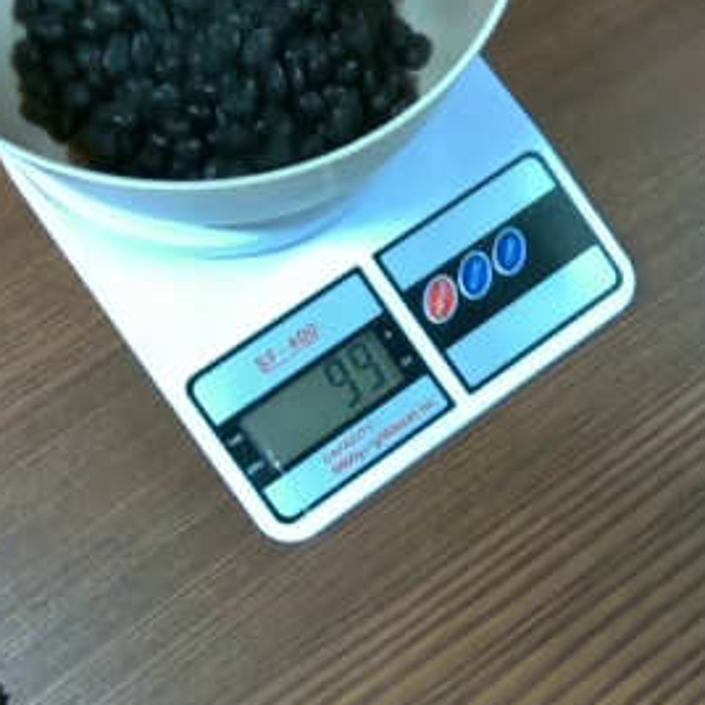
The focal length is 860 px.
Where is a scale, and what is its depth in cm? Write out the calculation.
Location: (335, 330)
Endpoints: (142, 360), (512, 99)
Size in the image = √((512 − 142)² + (360 − 99)²) = 453 px
Actual size ≈ 14.9 cm
Distance from the camera = focal length × actual size ÷ size in the image = 860 × 14.9 ÷ 453 = 28.3 cm
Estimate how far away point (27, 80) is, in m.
0.246
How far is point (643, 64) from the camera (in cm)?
32.1
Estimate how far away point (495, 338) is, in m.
0.281
